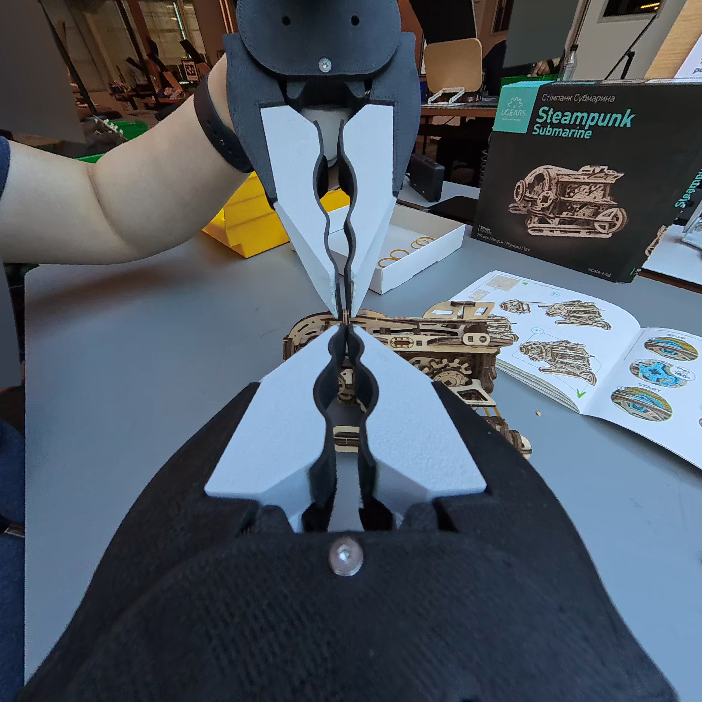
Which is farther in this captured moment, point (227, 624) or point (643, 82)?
point (643, 82)

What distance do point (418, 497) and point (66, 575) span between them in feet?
0.72

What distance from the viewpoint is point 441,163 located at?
201.8 cm

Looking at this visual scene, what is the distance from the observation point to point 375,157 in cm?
14.3

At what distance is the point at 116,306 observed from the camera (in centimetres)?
35.9

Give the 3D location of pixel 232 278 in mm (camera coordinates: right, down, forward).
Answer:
(-158, -98, 393)

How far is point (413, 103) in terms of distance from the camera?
0.466ft

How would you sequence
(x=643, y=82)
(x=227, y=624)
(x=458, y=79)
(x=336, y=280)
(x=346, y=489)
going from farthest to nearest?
1. (x=458, y=79)
2. (x=643, y=82)
3. (x=346, y=489)
4. (x=336, y=280)
5. (x=227, y=624)

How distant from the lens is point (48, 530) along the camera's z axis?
18.0 cm

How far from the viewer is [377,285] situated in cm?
34.0

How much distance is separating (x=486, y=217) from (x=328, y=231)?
1.159 feet

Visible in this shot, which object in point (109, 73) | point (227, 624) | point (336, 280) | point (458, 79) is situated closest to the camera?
point (227, 624)

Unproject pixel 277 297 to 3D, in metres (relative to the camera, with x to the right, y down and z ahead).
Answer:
(-0.088, -0.065, 0.355)

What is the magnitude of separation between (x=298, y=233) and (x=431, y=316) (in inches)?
3.78

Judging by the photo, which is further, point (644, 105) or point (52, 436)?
point (644, 105)

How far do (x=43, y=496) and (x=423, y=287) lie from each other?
373 millimetres

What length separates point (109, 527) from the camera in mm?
180

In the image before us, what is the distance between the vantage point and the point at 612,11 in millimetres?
2687

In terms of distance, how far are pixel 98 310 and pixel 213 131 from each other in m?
0.26

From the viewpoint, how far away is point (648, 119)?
0.846 ft

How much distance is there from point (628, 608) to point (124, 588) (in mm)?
211

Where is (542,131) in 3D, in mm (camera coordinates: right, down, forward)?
(205, -236, 315)

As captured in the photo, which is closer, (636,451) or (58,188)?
(636,451)
